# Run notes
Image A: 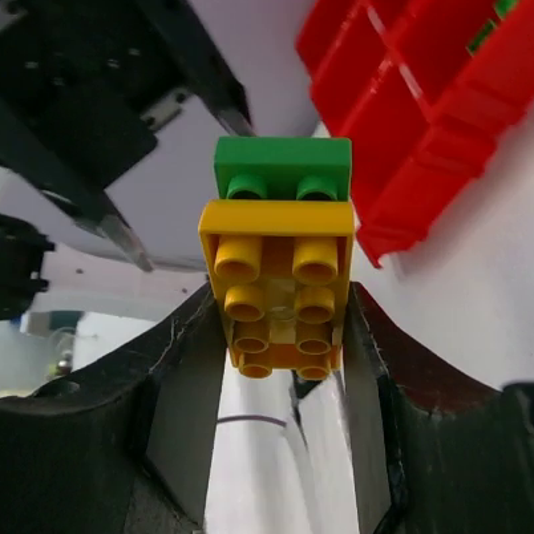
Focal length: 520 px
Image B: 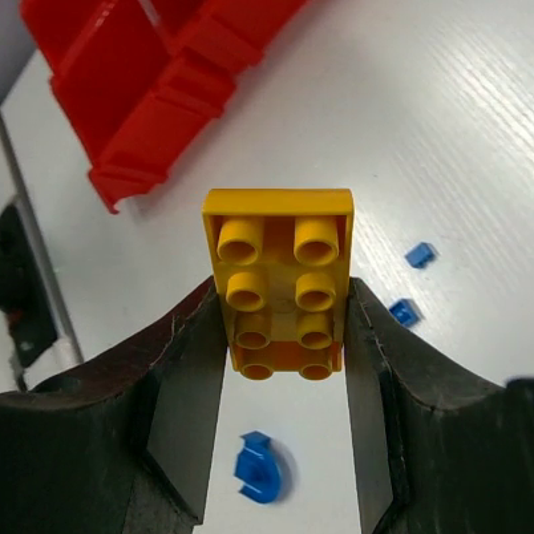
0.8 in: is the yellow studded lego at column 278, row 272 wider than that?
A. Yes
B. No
A
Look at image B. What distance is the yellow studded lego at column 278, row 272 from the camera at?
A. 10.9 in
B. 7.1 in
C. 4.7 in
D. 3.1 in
C
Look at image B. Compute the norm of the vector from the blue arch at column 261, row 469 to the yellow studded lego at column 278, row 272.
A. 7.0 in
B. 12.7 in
B
